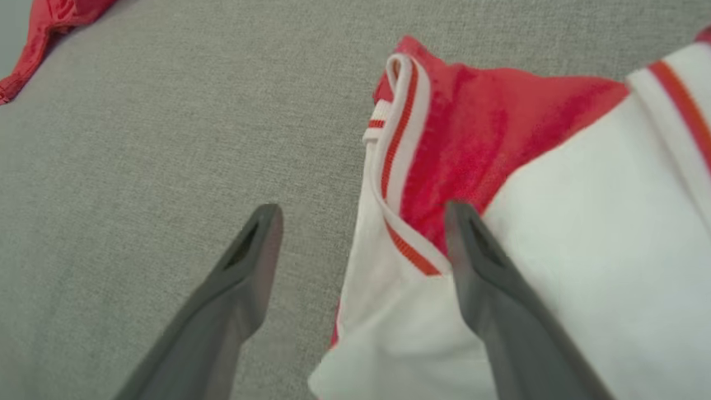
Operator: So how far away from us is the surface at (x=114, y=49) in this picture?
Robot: 34.4 centimeters
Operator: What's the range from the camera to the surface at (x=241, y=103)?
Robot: 24.7 centimeters
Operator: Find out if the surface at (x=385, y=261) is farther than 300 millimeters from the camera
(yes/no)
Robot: no
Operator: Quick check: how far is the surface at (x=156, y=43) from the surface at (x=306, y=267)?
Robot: 25.2 centimeters
